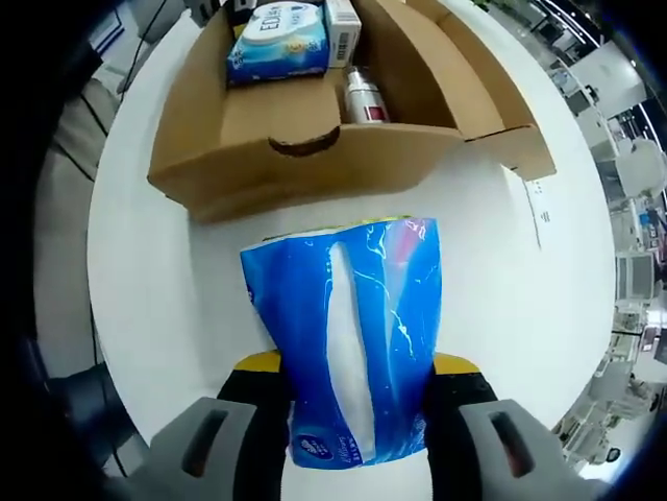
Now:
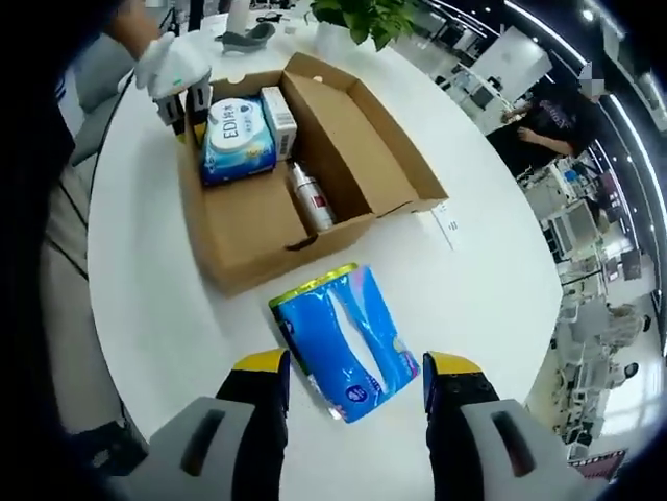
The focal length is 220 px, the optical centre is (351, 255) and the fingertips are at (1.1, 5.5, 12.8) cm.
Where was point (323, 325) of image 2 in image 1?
[306, 300]
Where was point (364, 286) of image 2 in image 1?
[415, 252]
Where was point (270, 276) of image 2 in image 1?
[266, 200]
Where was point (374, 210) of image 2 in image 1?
[460, 128]
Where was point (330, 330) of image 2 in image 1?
[313, 311]
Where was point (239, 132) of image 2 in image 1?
[281, 25]
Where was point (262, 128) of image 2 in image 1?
[312, 23]
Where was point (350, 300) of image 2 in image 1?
[376, 272]
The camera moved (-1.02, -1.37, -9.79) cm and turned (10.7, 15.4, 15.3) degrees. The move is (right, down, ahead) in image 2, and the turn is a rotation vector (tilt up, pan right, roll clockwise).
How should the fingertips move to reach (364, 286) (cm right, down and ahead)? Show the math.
In image 1: (415, 252)
Lens distortion: too large to triangulate
Depth ≈ 21.0 cm
Right of the camera = (x − centre x) × depth / focal length = (364 − 351) × 21.0 / 220 = 1.2 cm
Down from the camera = (y − centre y) × depth / focal length = (286 − 255) × 21.0 / 220 = 3.0 cm
From the fingertips = (right, down, depth) − fingertips = (1.2, 3.0, 21.0) − (1.1, 5.5, 12.8) = (0.1, -2.5, 8.2) cm
Between the fingers? no
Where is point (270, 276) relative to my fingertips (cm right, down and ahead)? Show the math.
In image 1: (266, 200)
Lens distortion: small
Without the rotation = (266, 200) rotated by (-10.7, -15.4, -15.3) degrees = (183, 273)
Shift in x = 183 − 270 = -87 px
Pixels from centre = 183 − 351 = -168 px
Depth = (focal length × move right − pixels from centre × move ahead) / shift = (220 × (-1.02) − (-168) × (-9.79)) / (-87) = (-224.4 − 1644.72) / (-87) = -1869.12 / (-87) = 21.5 cm
Right of the camera ≈ -8.3 cm
Down from the camera ≈ 2.1 cm
From the fingertips = (right, down, depth) − fingertips = (-8.3, 2.1, 21.5) − (1.1, 5.5, 12.8) = (-9.4, -3.4, 8.7) cm
Between the fingers? no
